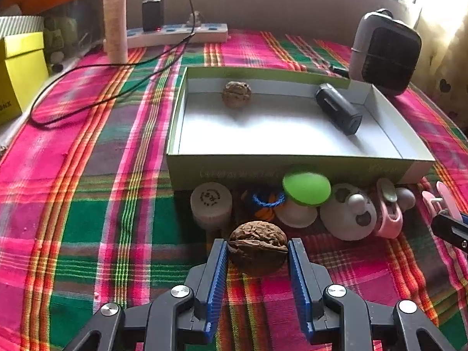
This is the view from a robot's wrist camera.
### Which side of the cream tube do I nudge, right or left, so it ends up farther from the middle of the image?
Right.

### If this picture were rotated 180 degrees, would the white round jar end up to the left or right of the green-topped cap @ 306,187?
Right.

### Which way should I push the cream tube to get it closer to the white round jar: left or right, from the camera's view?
Right.

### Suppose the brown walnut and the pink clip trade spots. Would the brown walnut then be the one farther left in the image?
No.

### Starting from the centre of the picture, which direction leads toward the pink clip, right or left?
Right.

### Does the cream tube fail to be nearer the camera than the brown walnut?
Yes.

